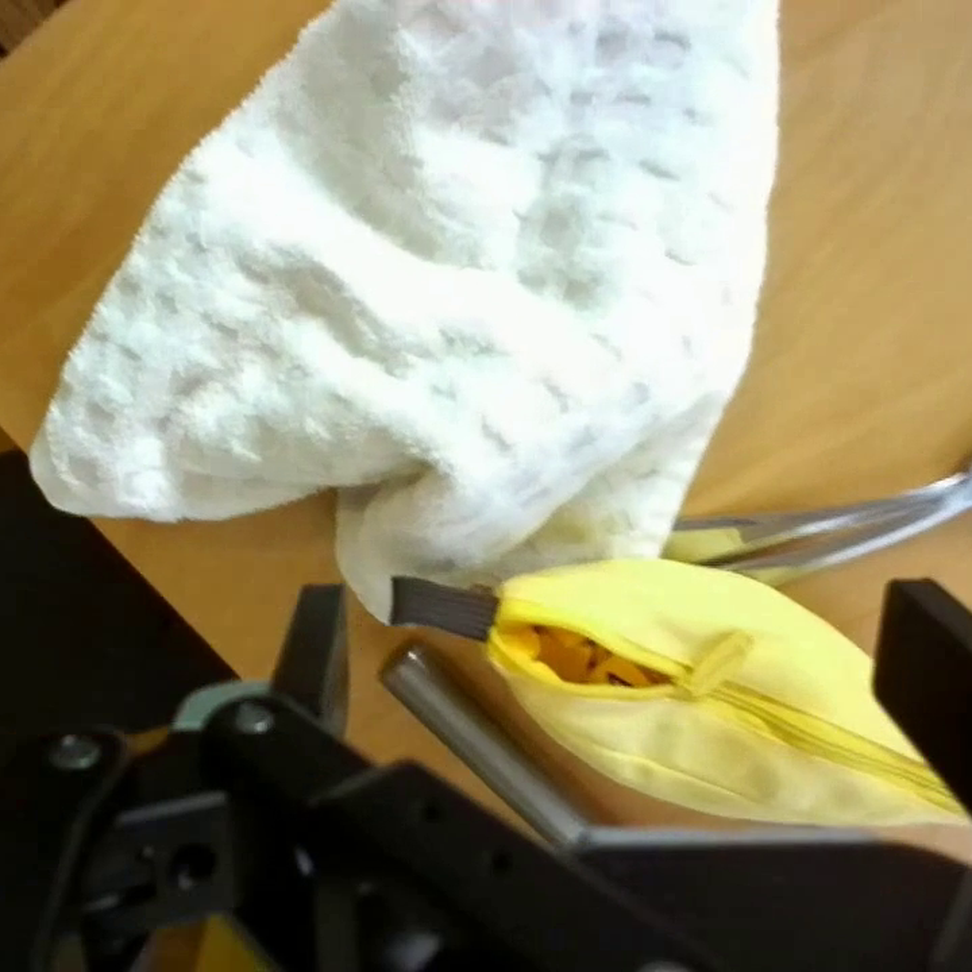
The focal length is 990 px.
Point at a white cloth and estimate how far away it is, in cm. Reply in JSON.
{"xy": [423, 319], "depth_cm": 27.1}
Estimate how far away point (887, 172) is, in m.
0.33
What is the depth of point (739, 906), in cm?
8.7
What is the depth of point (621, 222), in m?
0.26
